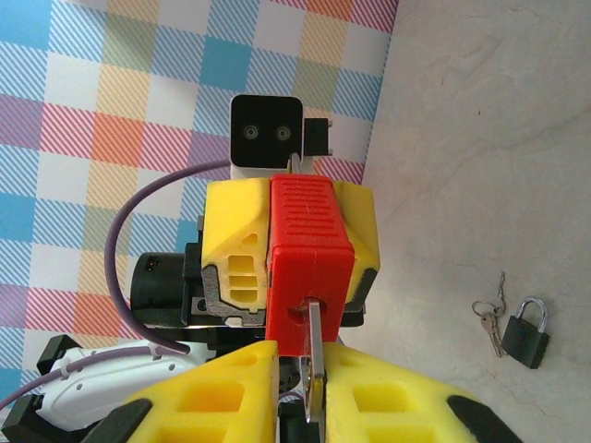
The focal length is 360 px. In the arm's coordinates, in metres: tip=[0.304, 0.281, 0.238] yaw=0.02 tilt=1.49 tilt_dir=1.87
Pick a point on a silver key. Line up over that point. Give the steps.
Silver key: pixel (315, 369)
Where the gripper would land: right of the image
Offset right in the image: about 0.015 m (measured in the arm's xy plane; from this camera angle, the point appears left of the landing spot)
Offset up in the image: about -0.009 m
Image right, in the arm's axes = (cos(yaw), sin(yaw)) = (cos(0.02), sin(0.02)) = (1.000, 0.020)
Image up, in the arm's axes = (-sin(yaw), cos(yaw)) = (-0.020, 1.000)
Move = offset right * image right + offset up * image up = 0.015 * (1.000, 0.020) + (-0.009) * (-0.020, 1.000) = (0.015, -0.009) m
Goal = tip + move = (0.304, 0.281) + (0.015, -0.009) = (0.319, 0.272) m
Distance to move = sqrt(0.015^2 + (-0.009)^2) = 0.017 m
Lined up to begin with (within 0.02 m)? 0.017 < 0.02, so yes
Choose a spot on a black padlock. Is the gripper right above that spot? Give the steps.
Black padlock: pixel (524, 334)
Where the gripper would land: right of the image
Offset right in the image: about -0.111 m
Offset up in the image: about 0.101 m
Image right, in the arm's axes = (cos(yaw), sin(yaw)) = (cos(0.02), sin(0.02)) = (1.000, 0.020)
Image up, in the arm's axes = (-sin(yaw), cos(yaw)) = (-0.020, 1.000)
Move = offset right * image right + offset up * image up = -0.111 * (1.000, 0.020) + 0.101 * (-0.020, 1.000) = (-0.113, 0.099) m
Goal = tip + move = (0.304, 0.281) + (-0.113, 0.099) = (0.191, 0.380) m
Distance to move = sqrt((-0.113)^2 + 0.099^2) = 0.150 m
Lined up (within 0.02 m)? 0.150 >= 0.02, so no
